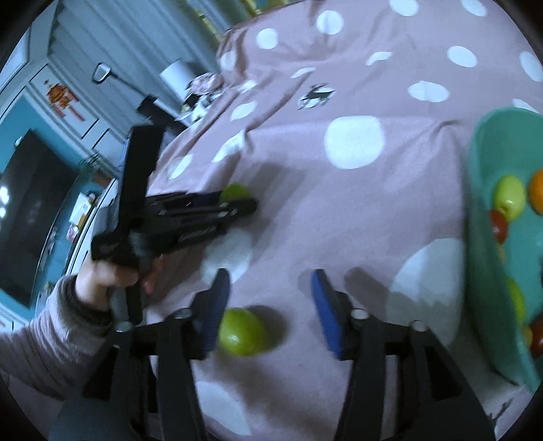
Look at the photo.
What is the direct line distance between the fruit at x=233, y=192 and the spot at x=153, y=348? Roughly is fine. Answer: 20 cm.
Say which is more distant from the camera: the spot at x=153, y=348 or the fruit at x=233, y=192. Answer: The fruit at x=233, y=192.
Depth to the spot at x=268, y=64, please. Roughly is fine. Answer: 49 cm.
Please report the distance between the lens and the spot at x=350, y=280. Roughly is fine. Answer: 14 cm.
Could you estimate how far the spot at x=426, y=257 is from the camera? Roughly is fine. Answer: 11 cm.
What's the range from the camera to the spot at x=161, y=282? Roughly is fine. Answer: 22 cm.
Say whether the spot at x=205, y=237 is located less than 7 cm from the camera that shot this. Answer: No.
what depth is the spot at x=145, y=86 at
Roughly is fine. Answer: 111 cm.
